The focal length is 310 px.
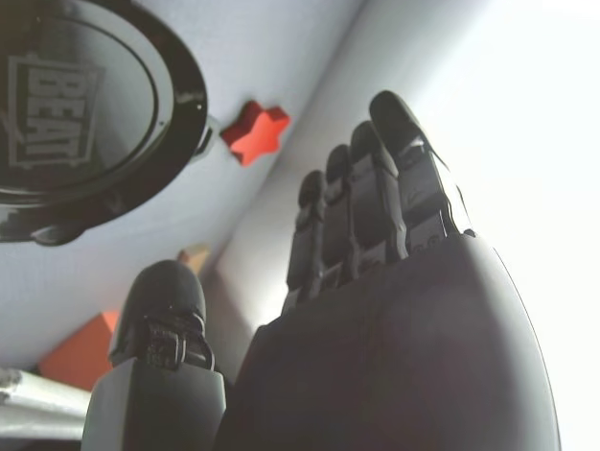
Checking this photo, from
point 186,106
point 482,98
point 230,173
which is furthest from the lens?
point 230,173

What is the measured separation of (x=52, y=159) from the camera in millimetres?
175

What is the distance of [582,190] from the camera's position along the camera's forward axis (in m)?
0.22

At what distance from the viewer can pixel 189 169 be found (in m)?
0.25

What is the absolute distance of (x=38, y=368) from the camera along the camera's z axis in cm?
36.9

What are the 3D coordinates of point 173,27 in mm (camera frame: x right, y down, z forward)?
(-63, -99, 159)

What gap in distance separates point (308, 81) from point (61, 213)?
0.20m

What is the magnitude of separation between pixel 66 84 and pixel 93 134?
3.4cm

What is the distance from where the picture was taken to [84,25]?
0.439ft

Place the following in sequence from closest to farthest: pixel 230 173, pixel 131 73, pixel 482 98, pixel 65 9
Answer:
pixel 65 9 < pixel 131 73 < pixel 482 98 < pixel 230 173

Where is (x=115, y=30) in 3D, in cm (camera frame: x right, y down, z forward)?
(-8.1, -8.6, 14.1)

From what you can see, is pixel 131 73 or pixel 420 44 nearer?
pixel 131 73

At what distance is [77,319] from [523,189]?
1.463ft

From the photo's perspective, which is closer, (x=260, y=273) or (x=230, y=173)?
(x=230, y=173)

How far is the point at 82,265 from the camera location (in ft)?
0.88

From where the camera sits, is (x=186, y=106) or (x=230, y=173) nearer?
(x=186, y=106)

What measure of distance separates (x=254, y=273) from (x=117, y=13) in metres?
0.33

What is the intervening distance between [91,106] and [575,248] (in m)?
0.35

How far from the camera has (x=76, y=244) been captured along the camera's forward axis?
24.4 centimetres

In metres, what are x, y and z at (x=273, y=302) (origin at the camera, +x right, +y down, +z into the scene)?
(-0.036, 0.106, 0.428)

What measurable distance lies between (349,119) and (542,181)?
0.17 meters

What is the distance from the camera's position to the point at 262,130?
249 mm

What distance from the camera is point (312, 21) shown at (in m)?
0.21
